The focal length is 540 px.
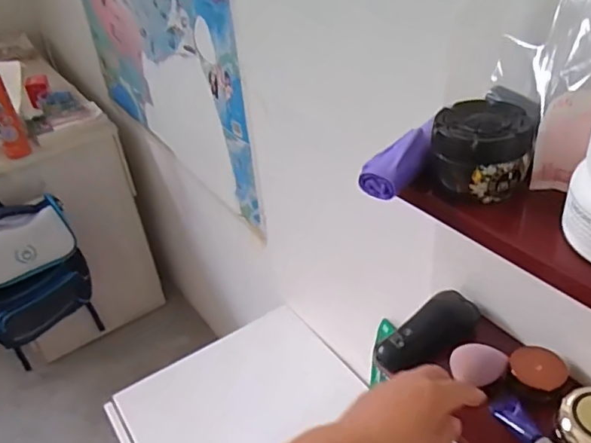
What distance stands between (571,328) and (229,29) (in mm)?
715

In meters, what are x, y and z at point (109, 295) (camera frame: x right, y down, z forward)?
(-0.672, 0.269, 1.977)

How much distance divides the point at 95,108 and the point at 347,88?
96.2 centimetres

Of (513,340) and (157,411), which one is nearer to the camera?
(513,340)

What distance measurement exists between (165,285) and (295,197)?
44.27 inches

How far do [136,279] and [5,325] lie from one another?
0.50m

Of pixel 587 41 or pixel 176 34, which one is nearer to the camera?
pixel 587 41

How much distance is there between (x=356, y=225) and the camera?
1120mm

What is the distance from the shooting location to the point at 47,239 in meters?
1.52

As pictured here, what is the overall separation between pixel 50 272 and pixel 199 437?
29.38 inches

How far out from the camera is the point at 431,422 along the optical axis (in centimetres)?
38.1

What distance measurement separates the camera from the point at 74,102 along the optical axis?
1.80 metres

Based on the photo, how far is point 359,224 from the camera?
1.12 metres

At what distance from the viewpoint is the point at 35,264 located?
1.51m

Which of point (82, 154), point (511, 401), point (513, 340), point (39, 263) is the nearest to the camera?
point (511, 401)

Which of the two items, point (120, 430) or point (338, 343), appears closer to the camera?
point (120, 430)

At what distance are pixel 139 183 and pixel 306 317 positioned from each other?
0.96m

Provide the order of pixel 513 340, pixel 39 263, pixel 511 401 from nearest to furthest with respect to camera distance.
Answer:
1. pixel 511 401
2. pixel 513 340
3. pixel 39 263

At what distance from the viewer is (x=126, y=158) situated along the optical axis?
1809mm

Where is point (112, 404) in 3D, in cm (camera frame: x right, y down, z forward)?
(-35.0, 35.2, 104.6)

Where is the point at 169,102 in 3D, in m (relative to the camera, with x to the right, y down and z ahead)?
(-0.344, -0.324, 1.486)

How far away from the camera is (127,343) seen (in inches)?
78.66

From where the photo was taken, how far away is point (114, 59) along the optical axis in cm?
159.2
